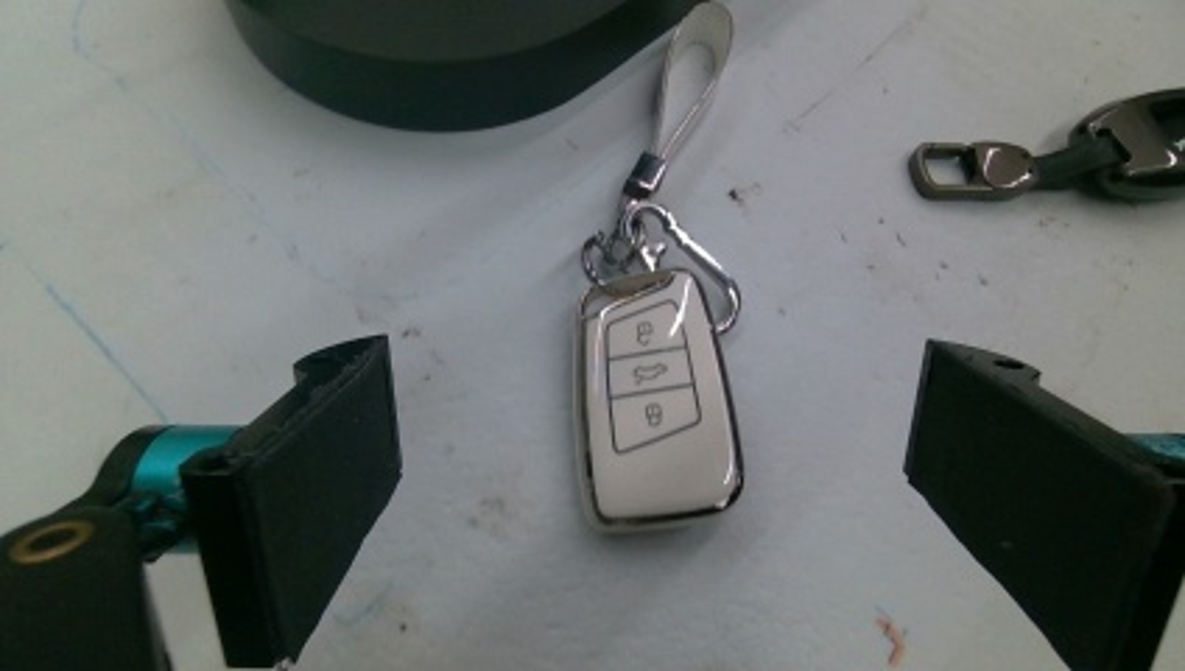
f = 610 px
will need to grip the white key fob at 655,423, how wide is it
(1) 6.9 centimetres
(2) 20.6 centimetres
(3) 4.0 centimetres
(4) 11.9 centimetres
3

